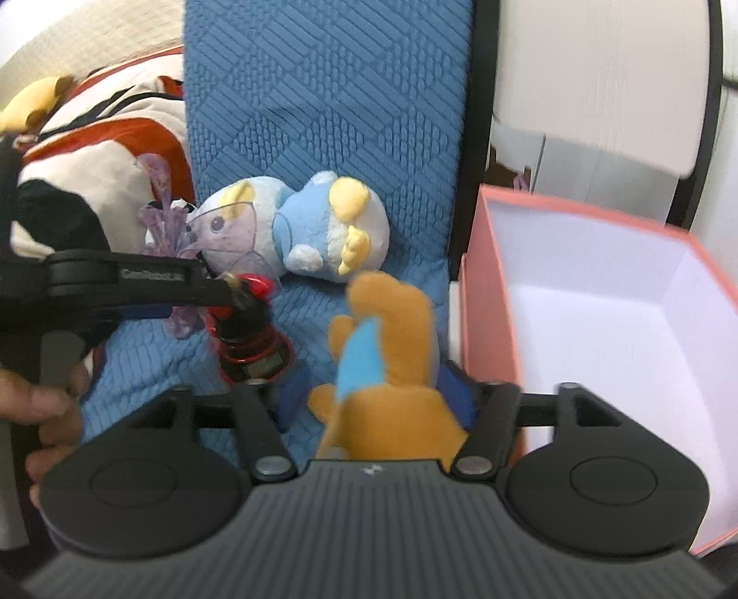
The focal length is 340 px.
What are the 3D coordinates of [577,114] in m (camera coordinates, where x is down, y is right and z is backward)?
(-0.185, 0.213, -0.275)

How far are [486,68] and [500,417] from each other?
1.045 ft

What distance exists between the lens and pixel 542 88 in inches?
10.49

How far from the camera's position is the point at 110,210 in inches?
12.26

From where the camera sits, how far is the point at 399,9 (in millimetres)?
256

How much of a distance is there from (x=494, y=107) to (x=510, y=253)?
159mm

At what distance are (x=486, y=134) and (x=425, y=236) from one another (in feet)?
0.47

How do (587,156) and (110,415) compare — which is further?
(587,156)

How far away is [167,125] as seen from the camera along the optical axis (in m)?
0.42

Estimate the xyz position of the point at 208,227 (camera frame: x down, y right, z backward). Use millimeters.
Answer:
(-67, -177, -332)

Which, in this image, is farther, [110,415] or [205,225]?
[205,225]

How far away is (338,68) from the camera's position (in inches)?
12.14

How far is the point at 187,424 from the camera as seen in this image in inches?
2.64

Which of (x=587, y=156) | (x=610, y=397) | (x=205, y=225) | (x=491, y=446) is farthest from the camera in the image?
(x=587, y=156)

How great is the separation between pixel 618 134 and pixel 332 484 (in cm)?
41.3

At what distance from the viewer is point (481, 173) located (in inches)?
12.94

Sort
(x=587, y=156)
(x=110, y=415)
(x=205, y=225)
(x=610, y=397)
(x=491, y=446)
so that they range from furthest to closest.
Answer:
(x=587, y=156)
(x=205, y=225)
(x=610, y=397)
(x=110, y=415)
(x=491, y=446)

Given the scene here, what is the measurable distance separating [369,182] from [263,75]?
184mm

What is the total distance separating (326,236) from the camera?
0.33 meters

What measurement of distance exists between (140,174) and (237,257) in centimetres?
21.0

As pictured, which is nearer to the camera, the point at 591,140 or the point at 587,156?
the point at 591,140

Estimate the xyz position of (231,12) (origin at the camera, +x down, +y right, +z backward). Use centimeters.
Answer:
(-32.8, -16.7, -27.6)

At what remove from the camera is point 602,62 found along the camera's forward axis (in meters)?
0.23
